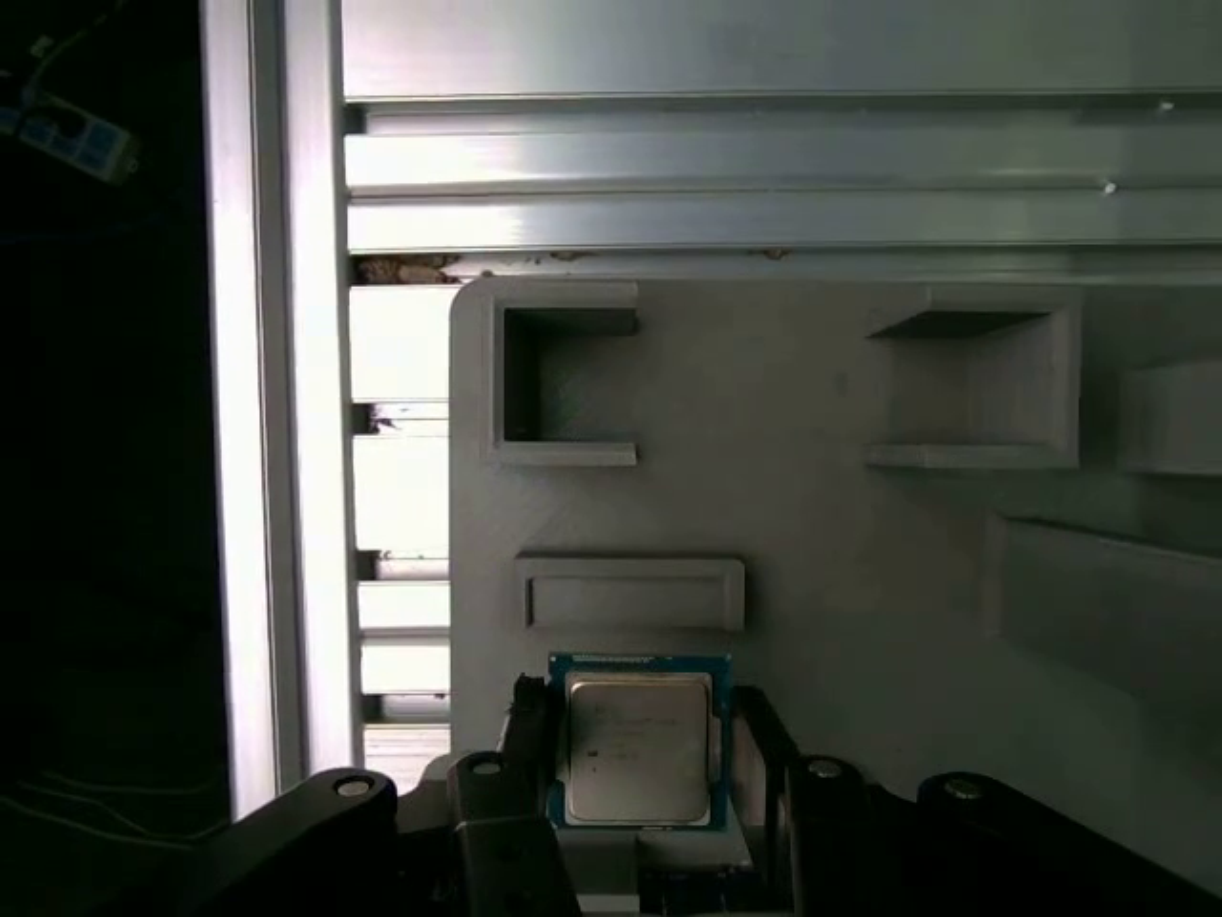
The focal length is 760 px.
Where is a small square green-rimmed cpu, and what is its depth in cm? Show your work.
Pixel: (642, 763)
Edge pixels: (638, 828), (640, 658)
Apparent size = sqrt((640 - 638)**2 + (828 - 658)**2) = 170 px
True size ~ 3.5 cm
Distance from the camera = focal length * true size / apparent size = 760 * 3.5 / 170 = 15.6 cm
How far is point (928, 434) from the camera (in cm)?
19.7
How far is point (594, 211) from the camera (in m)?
0.202
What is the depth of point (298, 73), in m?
0.201
